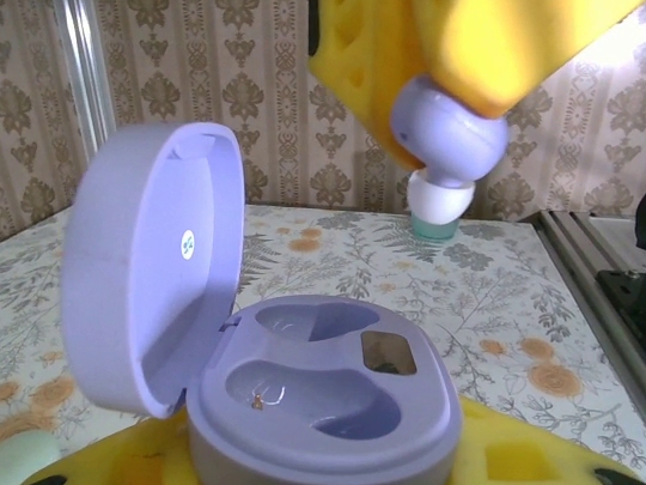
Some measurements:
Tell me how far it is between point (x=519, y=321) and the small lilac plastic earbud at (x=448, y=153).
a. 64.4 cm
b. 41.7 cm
b
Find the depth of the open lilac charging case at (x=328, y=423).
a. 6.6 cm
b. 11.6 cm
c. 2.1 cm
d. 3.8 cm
a
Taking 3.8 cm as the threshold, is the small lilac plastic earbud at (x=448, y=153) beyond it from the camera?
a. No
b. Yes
b
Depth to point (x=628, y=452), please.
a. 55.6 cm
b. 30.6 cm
b
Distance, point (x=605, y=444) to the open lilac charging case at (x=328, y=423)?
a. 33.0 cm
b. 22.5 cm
a
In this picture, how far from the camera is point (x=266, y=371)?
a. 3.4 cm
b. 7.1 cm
b
